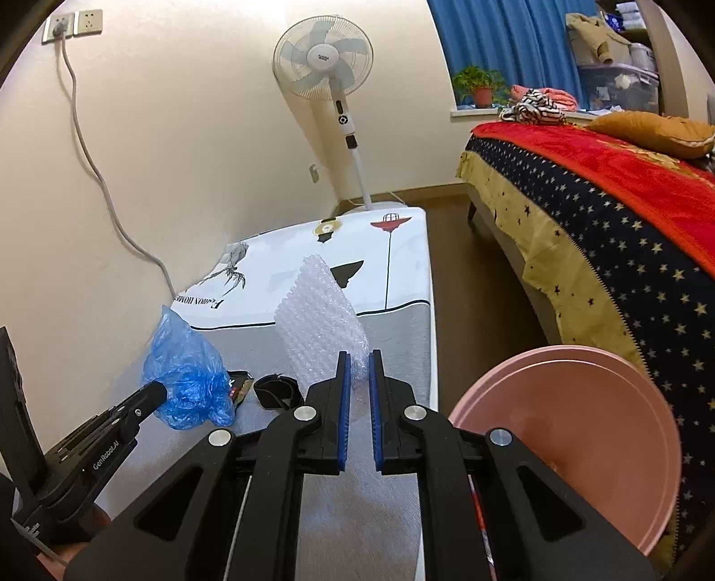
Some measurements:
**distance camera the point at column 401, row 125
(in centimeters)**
130.3 cm

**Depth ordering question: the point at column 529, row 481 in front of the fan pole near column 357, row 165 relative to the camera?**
yes

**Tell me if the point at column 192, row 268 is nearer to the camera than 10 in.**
no

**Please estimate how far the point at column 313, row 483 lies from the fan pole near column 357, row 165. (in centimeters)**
135.7 cm

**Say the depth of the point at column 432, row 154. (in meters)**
1.390 m

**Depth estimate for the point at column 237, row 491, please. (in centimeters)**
5.7 cm

